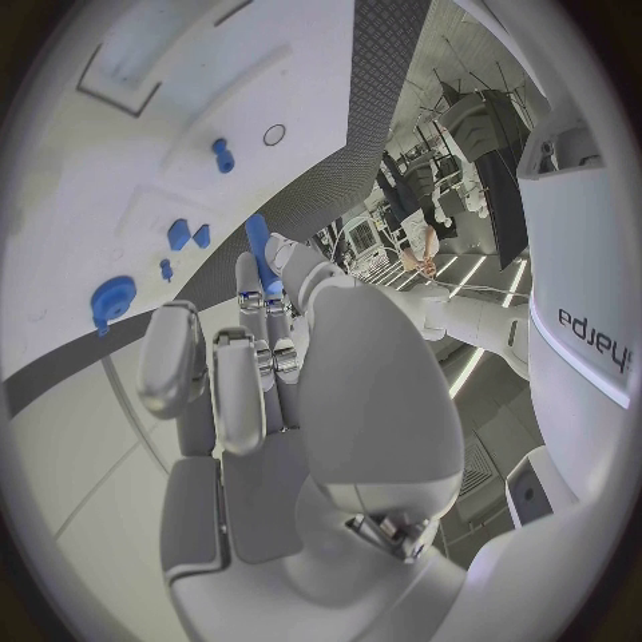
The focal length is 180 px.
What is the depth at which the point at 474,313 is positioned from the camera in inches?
12.15

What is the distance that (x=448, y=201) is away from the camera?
66.97 inches

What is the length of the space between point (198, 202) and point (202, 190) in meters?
0.014

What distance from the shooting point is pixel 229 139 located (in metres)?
0.104

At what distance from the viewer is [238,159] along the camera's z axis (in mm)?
130

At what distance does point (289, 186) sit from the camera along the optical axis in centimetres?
23.5

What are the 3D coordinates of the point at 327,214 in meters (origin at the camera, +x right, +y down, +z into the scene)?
(0.035, -0.237, 0.474)

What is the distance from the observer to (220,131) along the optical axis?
0.302 ft

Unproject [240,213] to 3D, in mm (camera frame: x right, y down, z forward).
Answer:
(-100, -115, 215)

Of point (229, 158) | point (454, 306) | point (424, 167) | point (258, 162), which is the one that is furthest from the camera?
point (424, 167)

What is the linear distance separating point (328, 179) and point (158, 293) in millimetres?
330

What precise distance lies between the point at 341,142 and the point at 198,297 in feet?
1.331

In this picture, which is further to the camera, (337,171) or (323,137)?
(337,171)

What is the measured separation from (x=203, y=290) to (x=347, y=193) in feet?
1.304

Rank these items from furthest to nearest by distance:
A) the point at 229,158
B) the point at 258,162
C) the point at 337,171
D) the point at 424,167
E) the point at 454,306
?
the point at 424,167 → the point at 454,306 → the point at 337,171 → the point at 258,162 → the point at 229,158

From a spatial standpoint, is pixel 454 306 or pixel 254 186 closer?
pixel 254 186

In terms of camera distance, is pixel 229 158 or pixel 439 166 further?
pixel 439 166

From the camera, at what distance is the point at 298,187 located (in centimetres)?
25.6

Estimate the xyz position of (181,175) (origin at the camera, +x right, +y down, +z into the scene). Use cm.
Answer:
(-10.7, -9.2, 10.3)

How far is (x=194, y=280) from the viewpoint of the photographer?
299mm

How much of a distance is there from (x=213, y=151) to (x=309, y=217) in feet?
1.095

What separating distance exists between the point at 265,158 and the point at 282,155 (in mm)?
22

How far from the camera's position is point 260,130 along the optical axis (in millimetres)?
114
